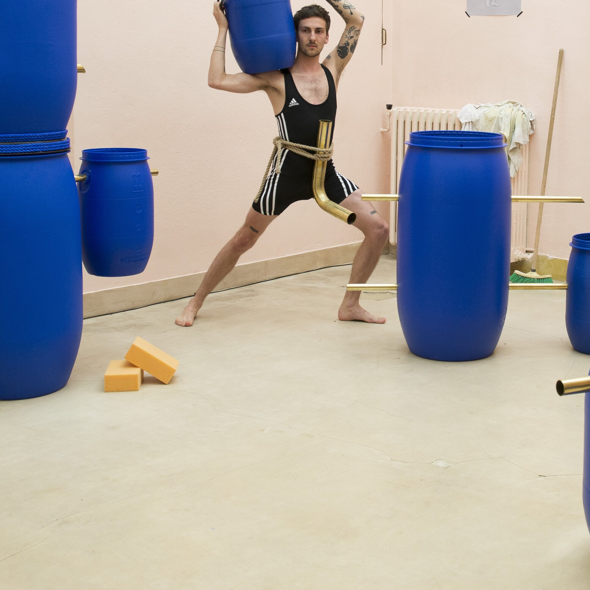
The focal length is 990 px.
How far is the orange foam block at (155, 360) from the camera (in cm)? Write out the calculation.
Edge pixels: (130, 347), (174, 373)
Physical span ≈ 18.8 cm
Span in the image = √((174 - 130)² + (373 - 347)²) = 51 px
Distance = focal length × physical span / span in the image = 990 × 18.8 / 51 = 364.9 cm
